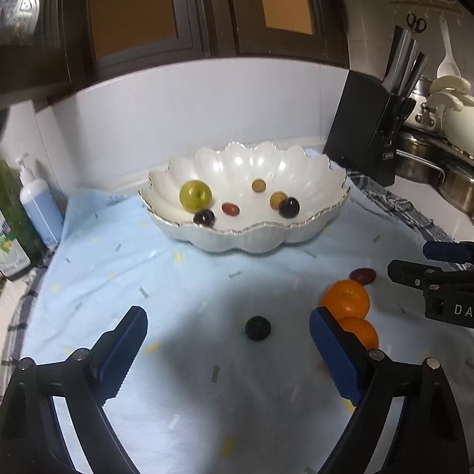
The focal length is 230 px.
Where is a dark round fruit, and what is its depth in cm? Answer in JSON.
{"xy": [258, 328], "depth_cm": 17.9}
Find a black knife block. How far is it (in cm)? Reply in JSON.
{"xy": [373, 127], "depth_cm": 29.9}
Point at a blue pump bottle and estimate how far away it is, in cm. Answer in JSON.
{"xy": [38, 207], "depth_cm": 27.2}
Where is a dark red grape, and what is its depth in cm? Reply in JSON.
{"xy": [363, 275], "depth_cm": 20.3}
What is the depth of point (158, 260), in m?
0.268
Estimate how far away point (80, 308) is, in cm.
21.7
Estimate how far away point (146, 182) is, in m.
0.390
